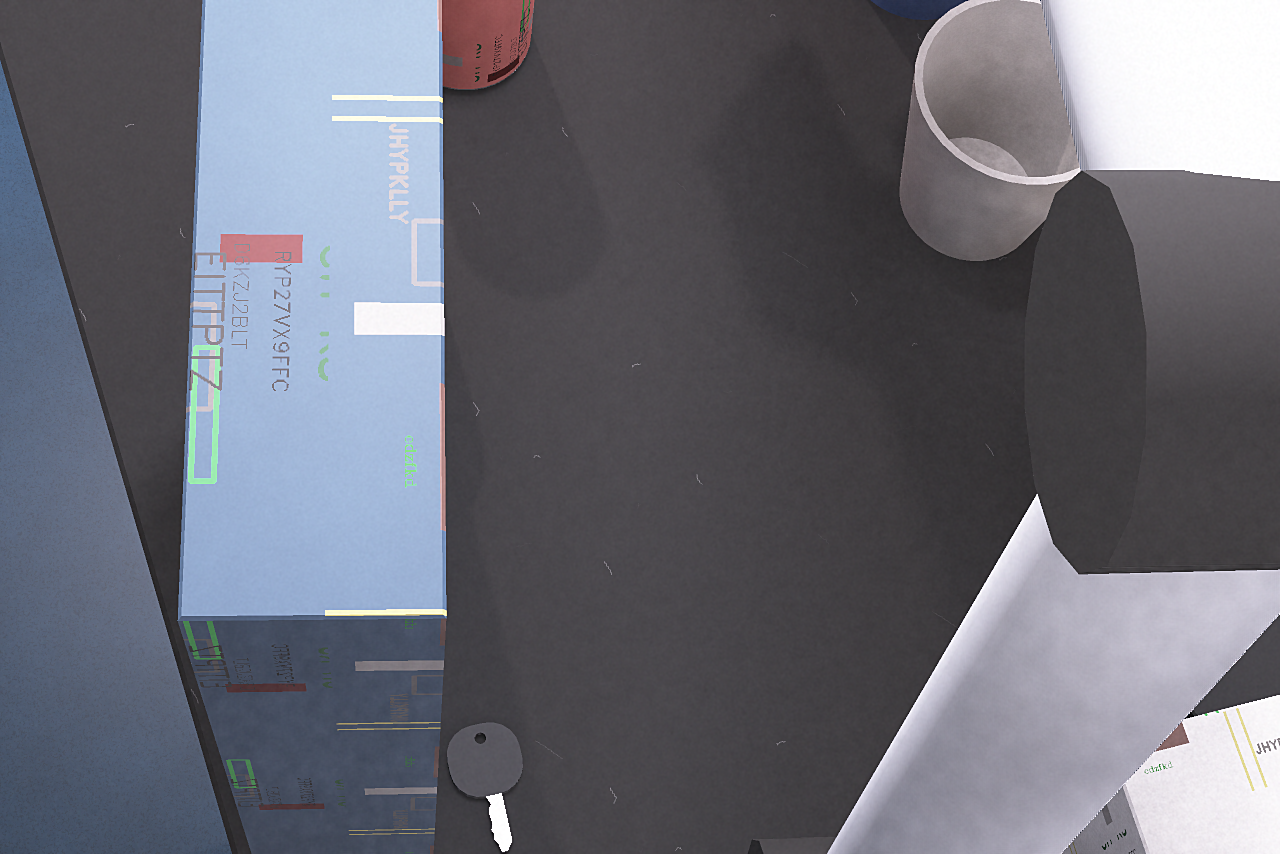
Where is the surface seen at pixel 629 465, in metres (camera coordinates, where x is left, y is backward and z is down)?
(0.004, -0.829, 0.014)

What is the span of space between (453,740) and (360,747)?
21.2 cm

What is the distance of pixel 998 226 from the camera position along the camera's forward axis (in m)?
0.836

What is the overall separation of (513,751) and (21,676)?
76.2 cm

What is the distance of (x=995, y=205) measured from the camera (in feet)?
2.677

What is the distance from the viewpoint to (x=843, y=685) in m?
0.805

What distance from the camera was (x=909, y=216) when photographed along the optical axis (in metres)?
0.874

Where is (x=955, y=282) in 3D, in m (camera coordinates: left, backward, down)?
(-0.123, -0.872, -0.056)

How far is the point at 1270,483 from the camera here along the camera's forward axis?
278mm

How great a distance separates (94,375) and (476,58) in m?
0.188

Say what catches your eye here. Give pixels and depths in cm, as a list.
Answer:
- key (487, 770): 77.8 cm

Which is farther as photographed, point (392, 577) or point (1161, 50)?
point (392, 577)

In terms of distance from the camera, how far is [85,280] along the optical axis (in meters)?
0.836

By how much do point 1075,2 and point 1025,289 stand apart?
0.559m

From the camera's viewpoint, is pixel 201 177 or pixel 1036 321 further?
pixel 201 177

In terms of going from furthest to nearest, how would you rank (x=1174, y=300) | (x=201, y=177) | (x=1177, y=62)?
(x=201, y=177), (x=1177, y=62), (x=1174, y=300)

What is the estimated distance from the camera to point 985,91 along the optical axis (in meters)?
0.867

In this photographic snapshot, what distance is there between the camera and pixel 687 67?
0.897m
